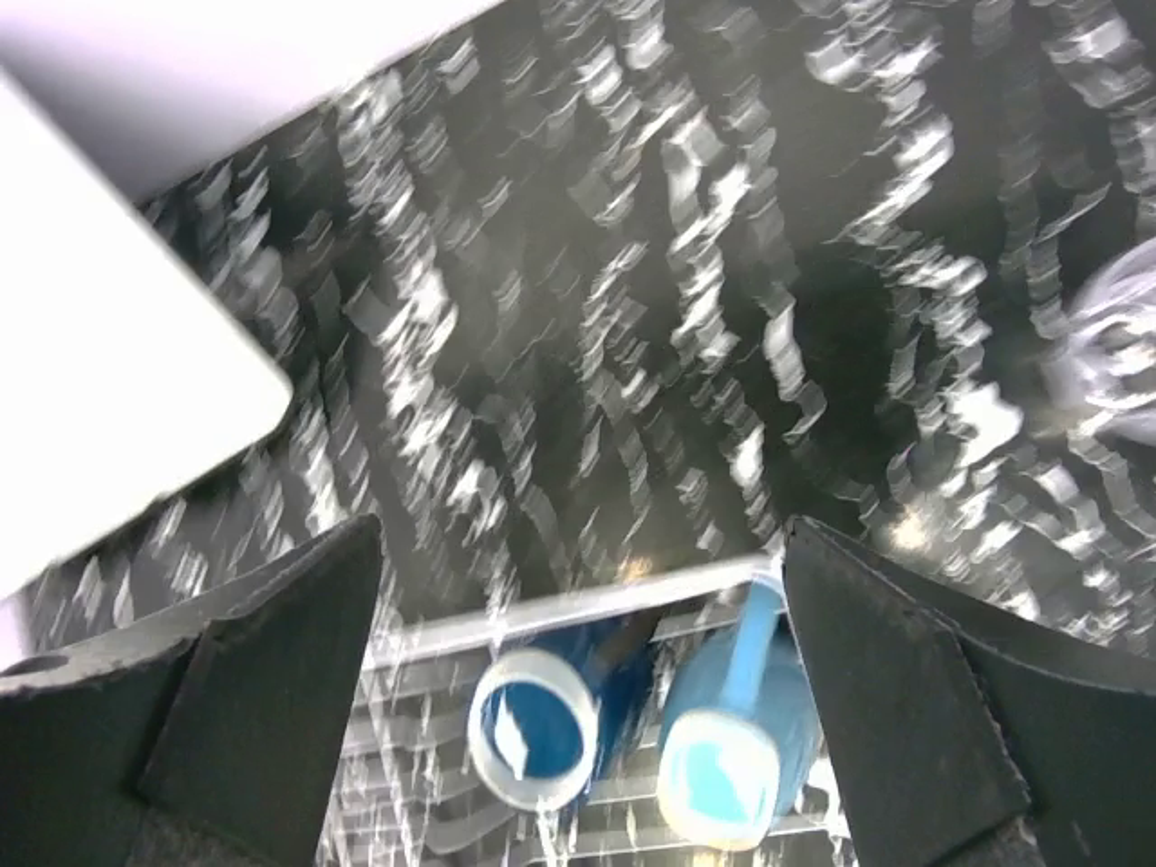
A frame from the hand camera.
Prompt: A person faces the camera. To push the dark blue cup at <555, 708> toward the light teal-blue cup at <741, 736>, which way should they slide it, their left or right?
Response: left

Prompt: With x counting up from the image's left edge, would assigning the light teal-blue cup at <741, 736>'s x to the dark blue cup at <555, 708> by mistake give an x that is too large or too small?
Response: too large

